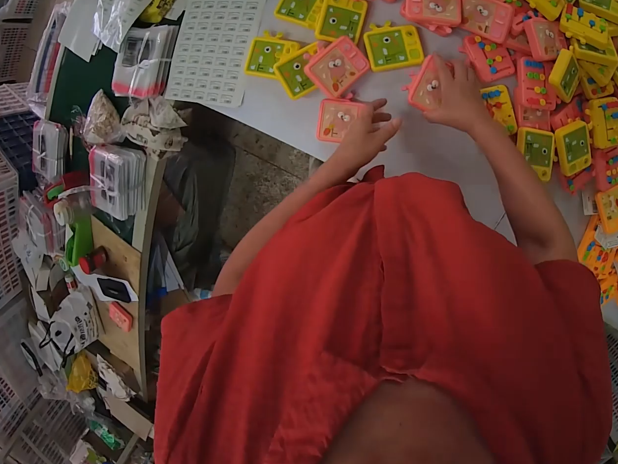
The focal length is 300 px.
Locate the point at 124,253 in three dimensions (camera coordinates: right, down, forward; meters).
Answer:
(-0.598, 0.071, 0.837)

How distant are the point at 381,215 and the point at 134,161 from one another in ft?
2.17

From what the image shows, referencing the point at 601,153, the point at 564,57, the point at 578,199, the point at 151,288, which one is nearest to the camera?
the point at 564,57

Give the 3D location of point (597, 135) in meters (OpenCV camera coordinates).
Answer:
(0.568, -0.196, 0.370)

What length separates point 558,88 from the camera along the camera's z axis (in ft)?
1.17

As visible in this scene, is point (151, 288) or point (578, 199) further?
point (151, 288)

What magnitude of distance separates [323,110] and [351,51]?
0.13 m

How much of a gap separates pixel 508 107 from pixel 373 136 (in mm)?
318

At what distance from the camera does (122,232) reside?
0.81 meters

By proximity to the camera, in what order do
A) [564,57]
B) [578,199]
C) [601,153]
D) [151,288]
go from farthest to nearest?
[151,288] → [578,199] → [601,153] → [564,57]

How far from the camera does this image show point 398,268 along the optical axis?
9.10 inches

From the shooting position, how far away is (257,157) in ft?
4.45

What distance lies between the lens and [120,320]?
92.4 centimetres

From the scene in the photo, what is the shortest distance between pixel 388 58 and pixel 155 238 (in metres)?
1.01

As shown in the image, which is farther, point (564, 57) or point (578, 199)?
point (578, 199)

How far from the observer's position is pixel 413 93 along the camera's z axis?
18.10 inches

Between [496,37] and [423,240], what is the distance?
0.45 metres

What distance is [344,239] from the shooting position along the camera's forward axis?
25.4 centimetres

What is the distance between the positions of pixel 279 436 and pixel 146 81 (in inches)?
28.94

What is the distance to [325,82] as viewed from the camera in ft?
1.61

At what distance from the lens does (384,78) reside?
522 millimetres

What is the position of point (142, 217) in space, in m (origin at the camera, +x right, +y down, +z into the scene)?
(-0.479, -0.038, 0.767)
